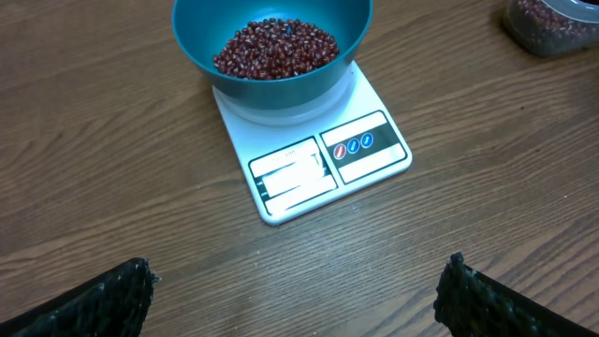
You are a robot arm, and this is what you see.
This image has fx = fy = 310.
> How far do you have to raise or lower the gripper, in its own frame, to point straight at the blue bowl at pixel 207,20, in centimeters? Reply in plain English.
The gripper's vertical error to the blue bowl at pixel 207,20, expressed in its own frame, is 7.3 cm up.
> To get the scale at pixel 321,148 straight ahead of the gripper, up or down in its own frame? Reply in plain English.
To aim directly at the scale at pixel 321,148, the end effector must shift, in its own frame, down.
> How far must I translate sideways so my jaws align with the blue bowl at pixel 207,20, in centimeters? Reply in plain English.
For the fingers to line up with the blue bowl at pixel 207,20, the hand should shift 9.0 cm left.
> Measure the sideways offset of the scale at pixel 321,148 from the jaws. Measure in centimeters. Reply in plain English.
The left-right offset of the scale at pixel 321,148 with respect to the end effector is 1.9 cm right.
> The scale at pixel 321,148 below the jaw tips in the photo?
No.
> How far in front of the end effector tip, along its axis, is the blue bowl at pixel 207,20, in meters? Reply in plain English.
To be level with the blue bowl at pixel 207,20, the gripper must still advance 0.251 m.
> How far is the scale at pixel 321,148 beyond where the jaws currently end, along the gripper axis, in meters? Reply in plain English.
Along where the gripper points, the separation between its tips and the scale at pixel 321,148 is 0.196 m.
